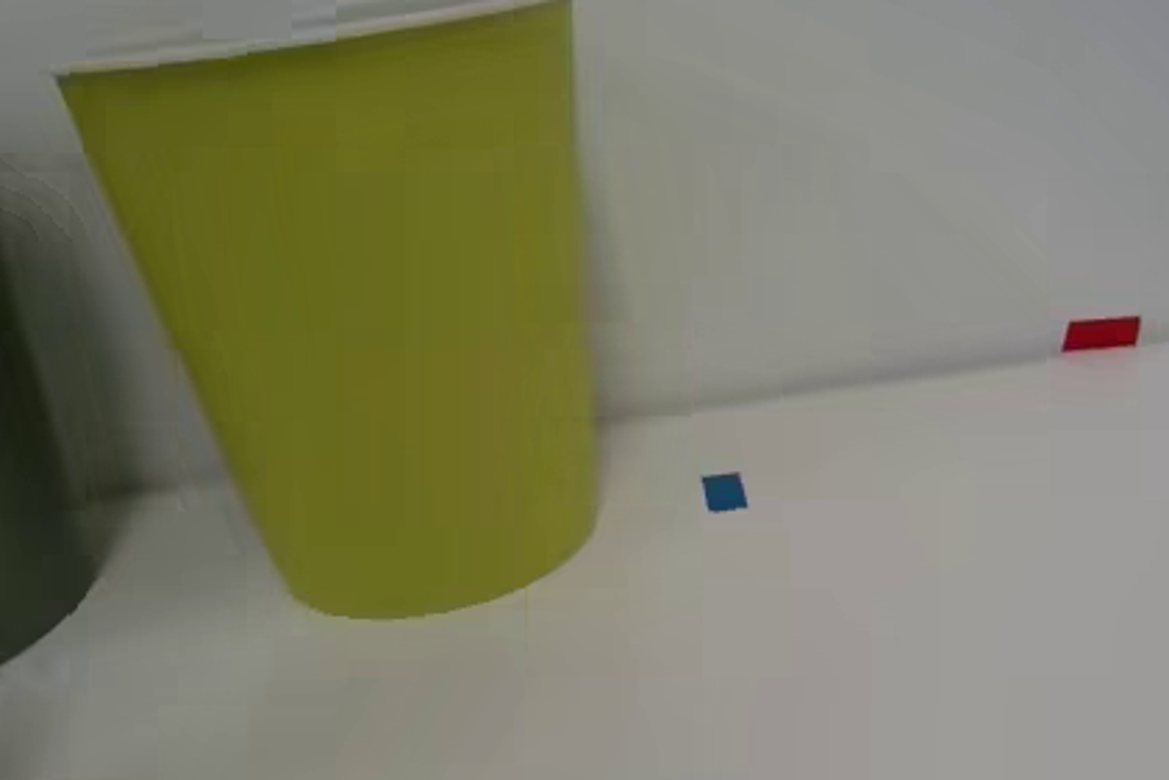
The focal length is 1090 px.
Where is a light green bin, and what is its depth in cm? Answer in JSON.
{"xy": [367, 331], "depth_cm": 39.9}
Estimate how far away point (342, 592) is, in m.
0.467
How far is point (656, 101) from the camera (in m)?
0.547
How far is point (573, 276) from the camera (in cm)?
45.2
